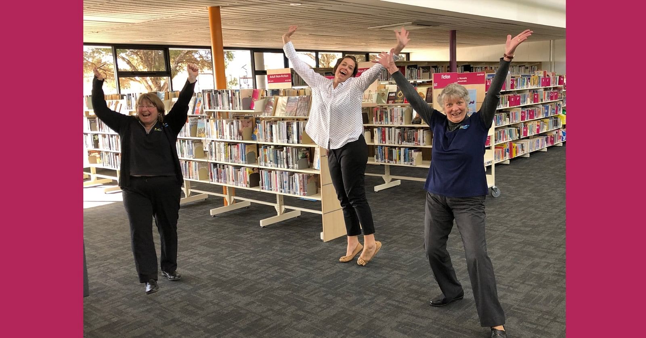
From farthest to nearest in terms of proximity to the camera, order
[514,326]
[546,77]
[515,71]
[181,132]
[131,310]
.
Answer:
[515,71]
[546,77]
[181,132]
[131,310]
[514,326]

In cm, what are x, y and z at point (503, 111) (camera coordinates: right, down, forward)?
(361, -116, 1001)

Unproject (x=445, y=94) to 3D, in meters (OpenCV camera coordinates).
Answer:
(0.76, -0.46, 3.11)

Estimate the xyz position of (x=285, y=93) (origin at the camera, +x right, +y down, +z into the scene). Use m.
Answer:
(-0.60, -1.20, 7.98)

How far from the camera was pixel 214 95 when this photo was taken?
6.80 m

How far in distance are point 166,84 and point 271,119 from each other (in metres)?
7.70

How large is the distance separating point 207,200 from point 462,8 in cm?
548

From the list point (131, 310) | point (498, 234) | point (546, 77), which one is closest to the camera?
point (131, 310)

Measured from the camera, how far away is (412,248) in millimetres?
5090

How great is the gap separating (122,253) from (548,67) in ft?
51.1

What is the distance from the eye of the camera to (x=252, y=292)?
13.5ft

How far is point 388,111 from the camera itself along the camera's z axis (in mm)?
8242

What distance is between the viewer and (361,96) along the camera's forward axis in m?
4.34

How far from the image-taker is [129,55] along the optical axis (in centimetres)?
1241

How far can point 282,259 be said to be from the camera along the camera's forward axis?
16.2 ft

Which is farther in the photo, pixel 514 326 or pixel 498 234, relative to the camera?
pixel 498 234

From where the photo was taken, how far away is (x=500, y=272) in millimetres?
4266

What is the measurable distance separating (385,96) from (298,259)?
410 centimetres

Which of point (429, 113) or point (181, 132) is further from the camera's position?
point (181, 132)

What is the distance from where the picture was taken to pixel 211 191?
27.8 feet

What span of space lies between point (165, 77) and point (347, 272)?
10.2 meters

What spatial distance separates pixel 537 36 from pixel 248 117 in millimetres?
11522

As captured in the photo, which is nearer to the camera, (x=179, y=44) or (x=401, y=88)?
(x=401, y=88)
